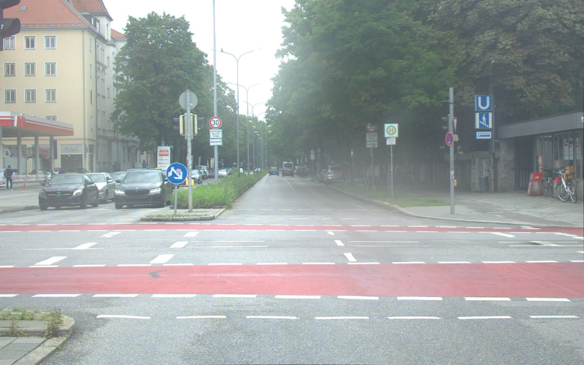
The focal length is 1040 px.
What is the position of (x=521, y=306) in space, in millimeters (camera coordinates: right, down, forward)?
(2488, 1363, 11210)

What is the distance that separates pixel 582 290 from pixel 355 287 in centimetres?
274

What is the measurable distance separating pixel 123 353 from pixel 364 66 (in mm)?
38703

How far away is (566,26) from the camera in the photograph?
149 ft

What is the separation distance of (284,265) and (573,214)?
16402mm

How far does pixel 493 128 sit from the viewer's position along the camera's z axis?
52422 mm

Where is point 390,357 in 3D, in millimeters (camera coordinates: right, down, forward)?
(798, 1410, 8295)

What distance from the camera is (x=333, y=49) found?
155ft

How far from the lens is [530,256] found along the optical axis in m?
17.1

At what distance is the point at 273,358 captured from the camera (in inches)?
321

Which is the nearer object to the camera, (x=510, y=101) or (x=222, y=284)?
(x=222, y=284)

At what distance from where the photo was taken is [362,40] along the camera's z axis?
180ft

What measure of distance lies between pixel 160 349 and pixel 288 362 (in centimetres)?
115

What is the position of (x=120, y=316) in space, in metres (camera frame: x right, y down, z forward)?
(-1.68, 1.35, 10.29)

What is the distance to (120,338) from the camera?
9.13 metres

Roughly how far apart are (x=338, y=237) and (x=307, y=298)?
953 cm

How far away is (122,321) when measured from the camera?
1012cm

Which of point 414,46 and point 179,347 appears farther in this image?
point 414,46

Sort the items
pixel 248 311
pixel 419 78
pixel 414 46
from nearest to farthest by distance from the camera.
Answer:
pixel 248 311, pixel 419 78, pixel 414 46

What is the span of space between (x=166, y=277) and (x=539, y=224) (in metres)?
15.5

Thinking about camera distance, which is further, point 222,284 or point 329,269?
point 329,269

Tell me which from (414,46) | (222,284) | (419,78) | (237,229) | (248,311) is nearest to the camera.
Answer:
(248,311)

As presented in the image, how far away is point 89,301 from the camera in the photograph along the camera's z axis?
1164cm
